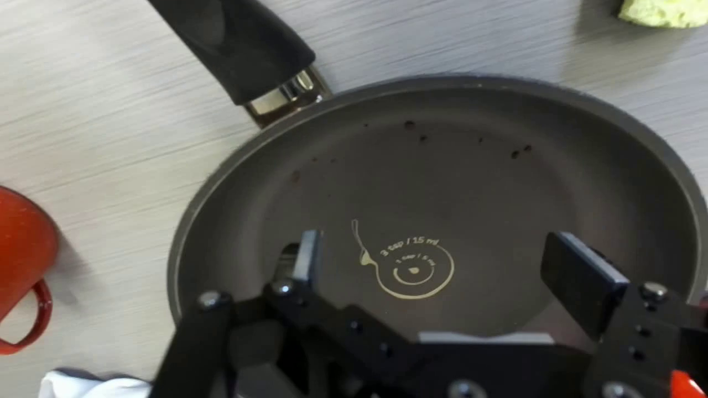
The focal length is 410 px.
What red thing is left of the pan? A red mug
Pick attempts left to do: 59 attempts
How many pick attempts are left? There are 59 attempts left.
The surface at (x=233, y=130) or the surface at (x=88, y=313): which one is nearer the camera? Tell me briefly. Closer: the surface at (x=233, y=130)
How far is the pan @ (x=442, y=188) from where the picture was taken? Tell me briefly. The pan @ (x=442, y=188) sits about 261 mm away.
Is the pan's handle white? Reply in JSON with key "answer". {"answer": "no"}
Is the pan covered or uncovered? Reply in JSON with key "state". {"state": "uncovered"}
